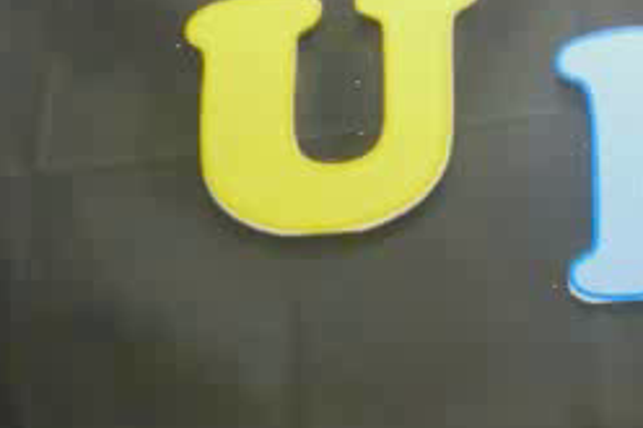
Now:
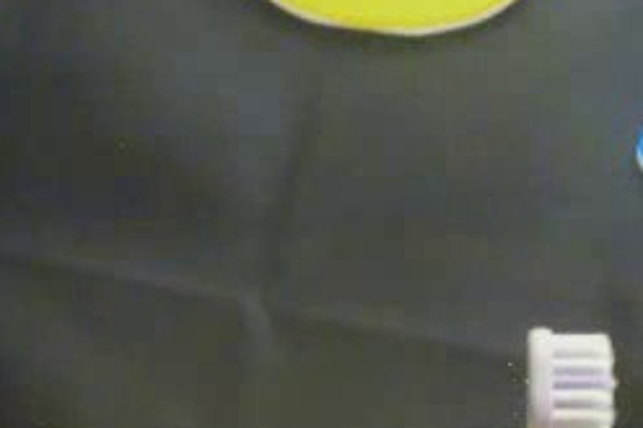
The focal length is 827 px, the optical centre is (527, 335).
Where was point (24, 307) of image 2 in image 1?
out of view
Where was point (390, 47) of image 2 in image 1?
[349, 243]
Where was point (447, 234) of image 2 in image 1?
[427, 390]
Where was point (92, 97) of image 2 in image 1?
[115, 328]
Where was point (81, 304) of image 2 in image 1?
out of view
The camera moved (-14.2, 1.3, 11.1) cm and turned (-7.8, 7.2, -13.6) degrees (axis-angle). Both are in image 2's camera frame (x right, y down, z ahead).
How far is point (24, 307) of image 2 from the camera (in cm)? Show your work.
In image 1: out of view, so can't triangulate
Estimated depth ≈ 76.1 cm
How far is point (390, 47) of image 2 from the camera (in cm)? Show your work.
In image 1: (349, 243)
Lens distortion: too large to triangulate
Estimated depth ≈ 72.2 cm
